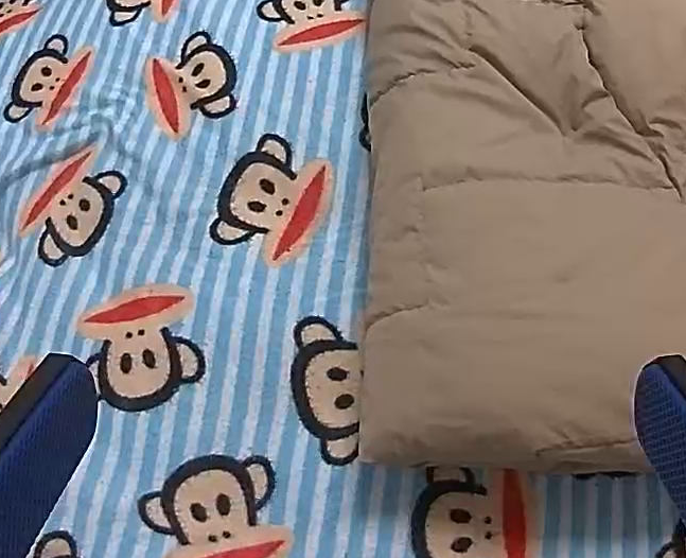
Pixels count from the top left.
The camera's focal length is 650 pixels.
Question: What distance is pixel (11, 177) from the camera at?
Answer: approximately 425 mm

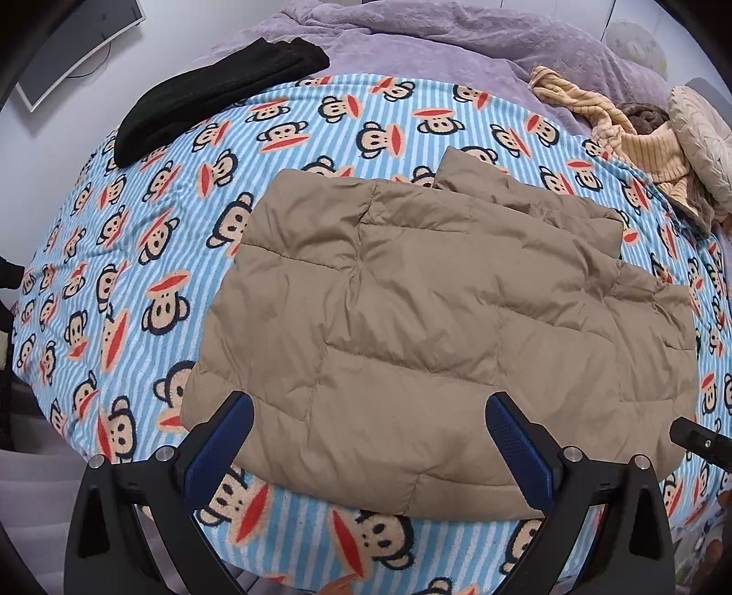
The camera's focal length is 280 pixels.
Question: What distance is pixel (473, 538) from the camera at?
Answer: approximately 175 mm

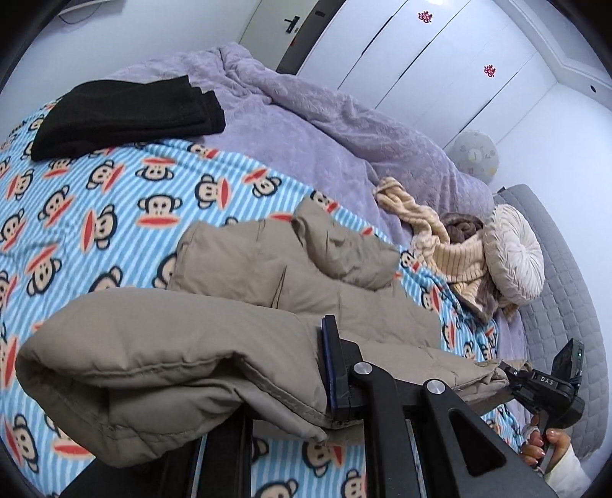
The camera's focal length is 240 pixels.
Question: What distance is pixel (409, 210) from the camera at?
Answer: approximately 679 mm

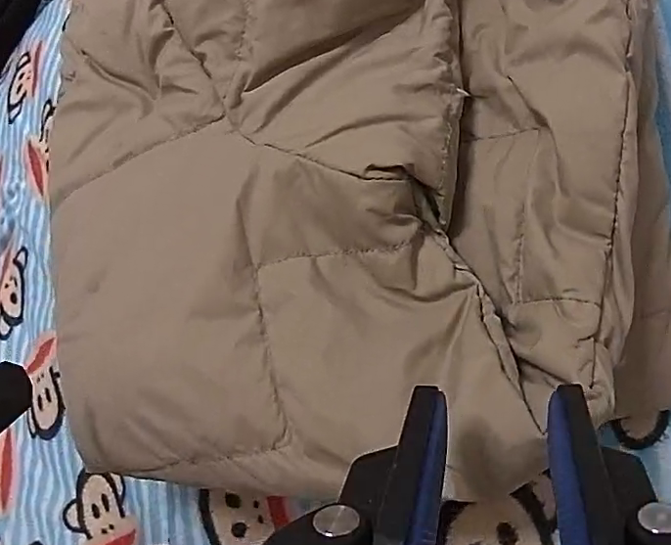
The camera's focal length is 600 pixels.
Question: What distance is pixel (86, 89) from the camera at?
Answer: approximately 281 mm

